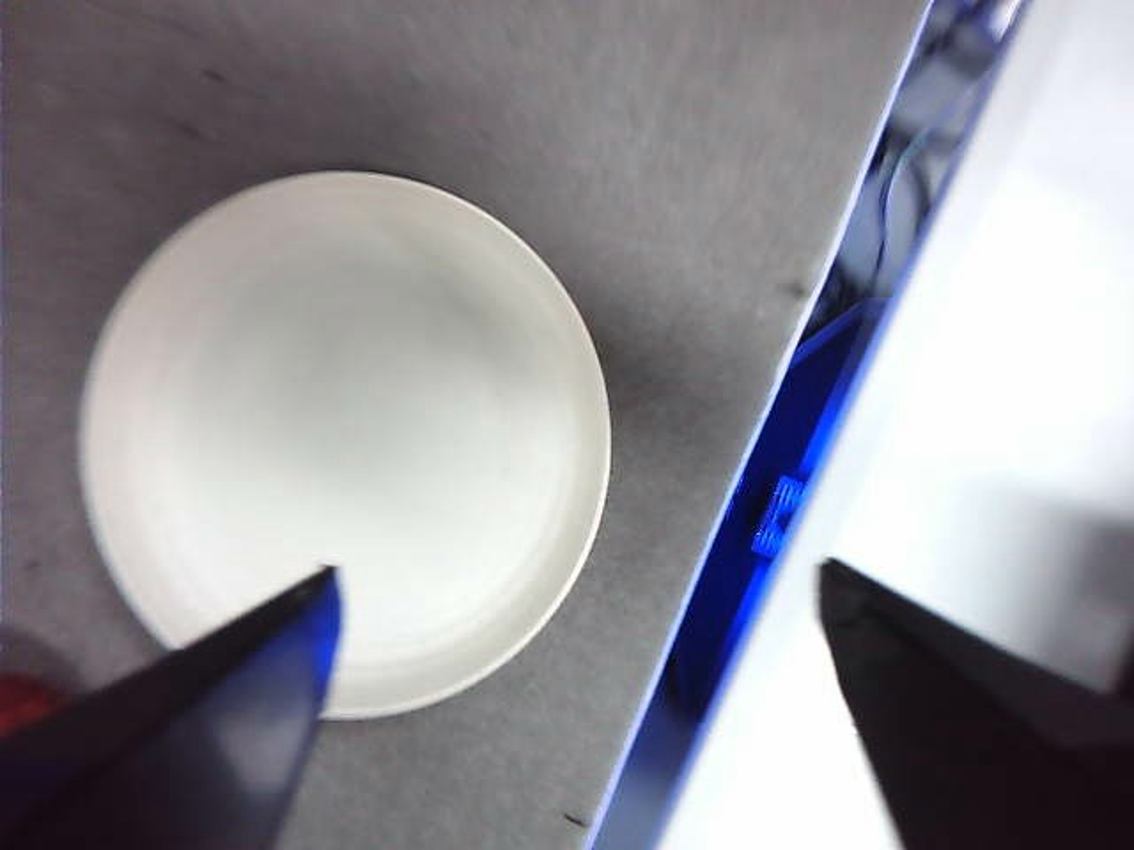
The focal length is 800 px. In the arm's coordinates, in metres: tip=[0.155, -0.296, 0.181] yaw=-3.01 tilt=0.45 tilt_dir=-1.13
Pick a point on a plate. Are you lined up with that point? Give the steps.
Plate: at (344, 376)
Spot straight below the gripper: (647, 526)
Offset right in the image ≈ -0.114 m
Offset up in the image ≈ 0.058 m
Image right, in the arm's axes = (cos(yaw), sin(yaw)) = (cos(-3.01), sin(-3.01)) = (-0.991, -0.131)
Image up, in the arm's axes = (-sin(yaw), cos(yaw)) = (0.131, -0.991)
Move = offset right × image right + offset up × image up = -0.114 × (-0.991, -0.131) + 0.058 × (0.131, -0.991) = (0.121, -0.043) m
Goal = tip + move = (0.155, -0.296) + (0.121, -0.043) = (0.276, -0.339) m
Length of the move = √(0.121² + (-0.043)²) = 0.128 m
Lined up (within 0.02 m)? 0.128 ≥ 0.02, so no
